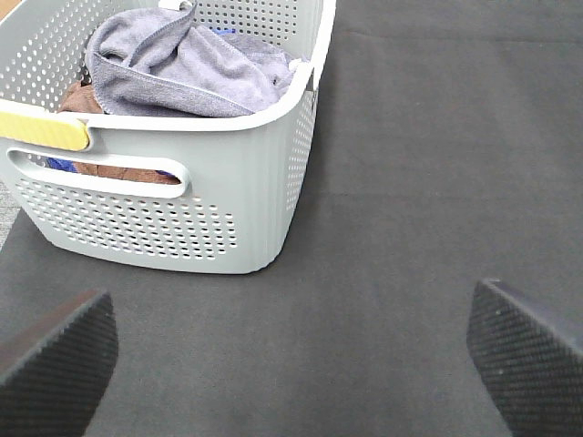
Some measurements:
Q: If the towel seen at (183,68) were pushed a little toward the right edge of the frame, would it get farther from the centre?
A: no
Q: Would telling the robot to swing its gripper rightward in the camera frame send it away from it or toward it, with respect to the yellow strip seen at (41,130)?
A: away from it
